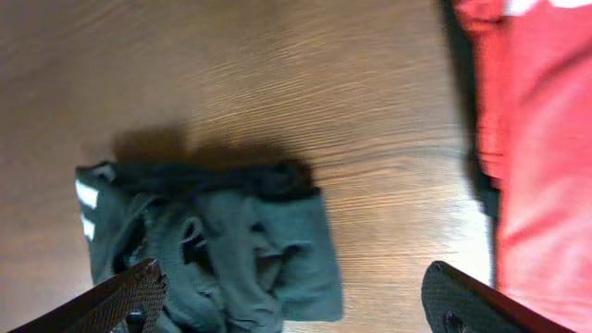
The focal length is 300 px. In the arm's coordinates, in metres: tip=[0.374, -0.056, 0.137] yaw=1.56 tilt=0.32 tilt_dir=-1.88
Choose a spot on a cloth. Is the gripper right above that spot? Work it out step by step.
Cloth: at (531, 35)
Going straight down, the gripper lands at: (352, 151)
Error right in the picture ≈ 0.087 m
Error up in the picture ≈ 0.076 m
Picture right, in the arm's axes = (cos(yaw), sin(yaw)) = (cos(1.56), sin(1.56)) = (0.011, 1.000)
Picture up, in the arm's axes = (-sin(yaw), cos(yaw)) = (-1.000, 0.011)
Move = error right × picture right + error up × picture up = 0.087 × (0.011, 1.000) + 0.076 × (-1.000, 0.011) = (-0.075, 0.088) m
Target = tip + move = (0.374, -0.056) + (-0.075, 0.088) = (0.299, 0.032) m
Distance to move = √((-0.075)² + 0.088²) = 0.116 m
Lined up (within 0.02 m)? 0.116 ≥ 0.02, so no
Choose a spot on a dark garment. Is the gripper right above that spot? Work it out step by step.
Dark garment: at (231, 228)
Going straight down, the gripper lands at: (352, 151)
Error right in the picture ≈ -0.073 m
Error up in the picture ≈ -0.048 m
Picture right, in the arm's axes = (cos(yaw), sin(yaw)) = (cos(1.56), sin(1.56)) = (0.011, 1.000)
Picture up, in the arm's axes = (-sin(yaw), cos(yaw)) = (-1.000, 0.011)
Move = error right × picture right + error up × picture up = -0.073 × (0.011, 1.000) + (-0.048) × (-1.000, 0.011) = (0.047, -0.074) m
Target = tip + move = (0.374, -0.056) + (0.047, -0.074) = (0.421, -0.130) m
Distance to move = √(0.047² + (-0.074)²) = 0.088 m
Lined up (within 0.02 m)? 0.088 ≥ 0.02, so no
